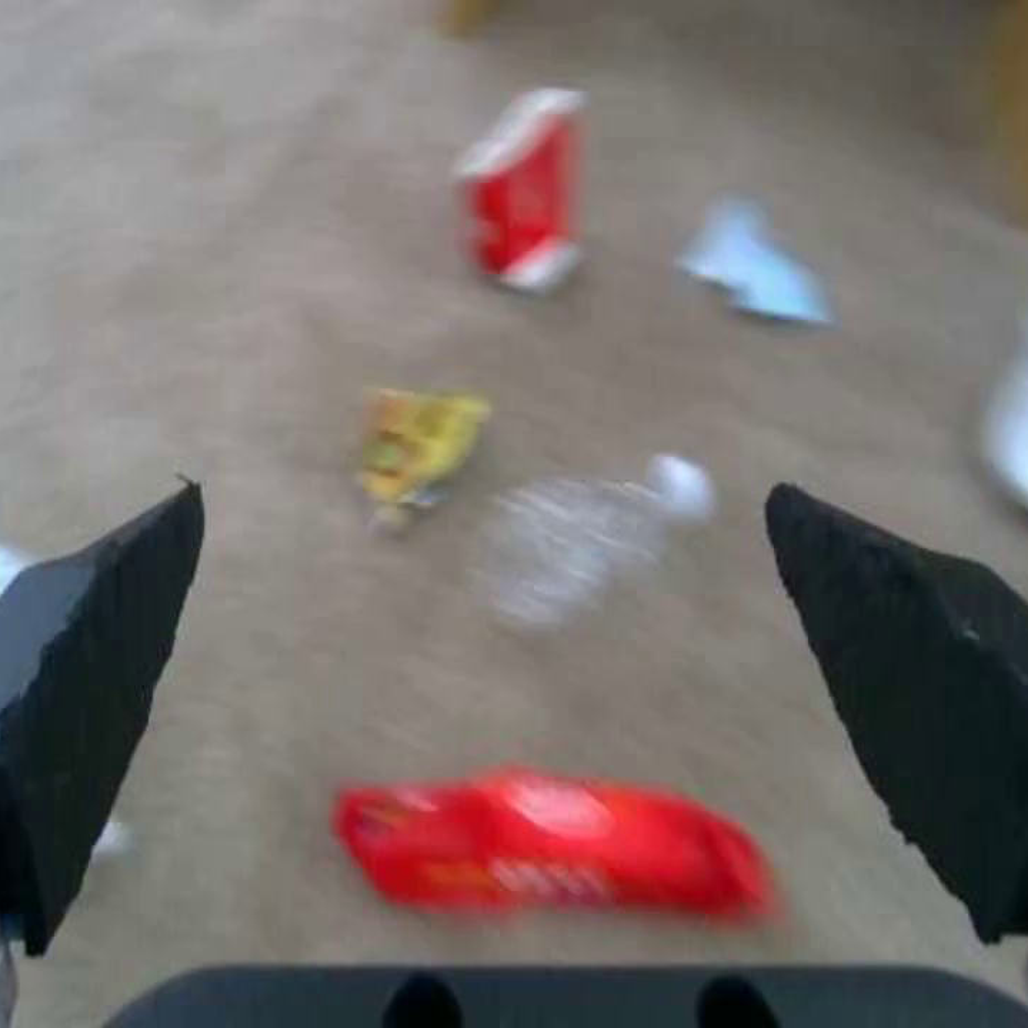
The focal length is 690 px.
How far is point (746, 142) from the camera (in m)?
0.770
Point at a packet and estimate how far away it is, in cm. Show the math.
Pixel: (554, 841)
Opposite edges: (338, 836), (761, 853)
Size in the image = sqrt((761 - 338)^2 + (853 - 836)^2) = 423 px
Actual size: about 21.1 cm
Depth = focal length * actual size / size in the image = 690 * 21.1 / 423 = 34.4 cm
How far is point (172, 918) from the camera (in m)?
0.331
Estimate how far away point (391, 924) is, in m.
0.337
